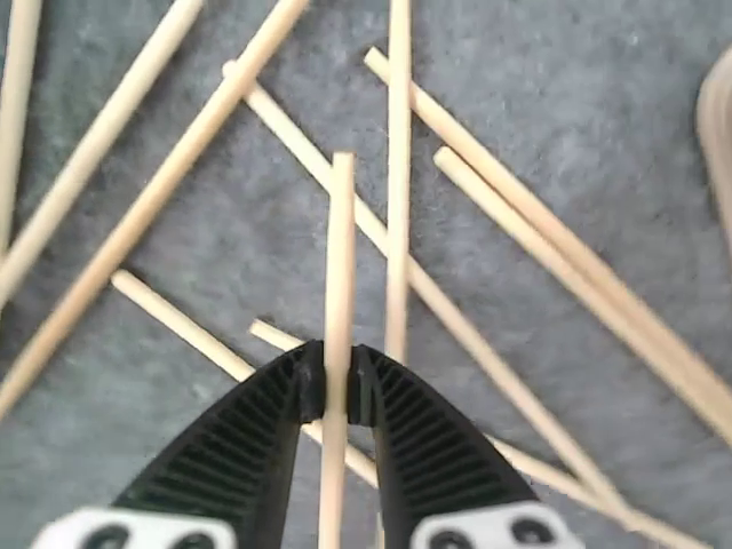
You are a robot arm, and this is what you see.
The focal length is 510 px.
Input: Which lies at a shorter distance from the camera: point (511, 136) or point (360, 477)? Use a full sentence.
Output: Of point (511, 136) and point (360, 477), the one in front from the camera's view is point (511, 136).
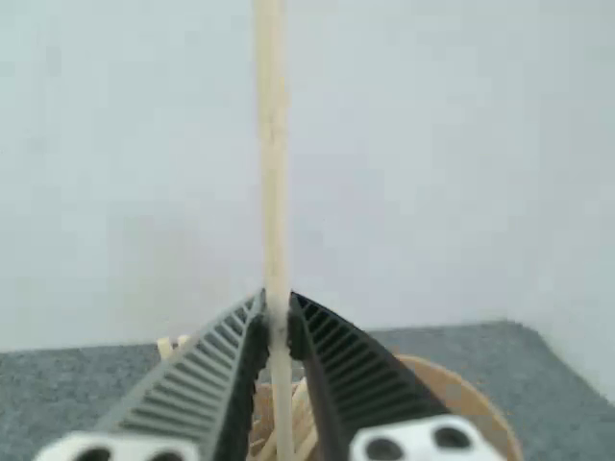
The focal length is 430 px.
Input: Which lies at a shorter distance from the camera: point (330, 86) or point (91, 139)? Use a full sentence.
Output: Of point (330, 86) and point (91, 139), the one in front from the camera's view is point (91, 139).
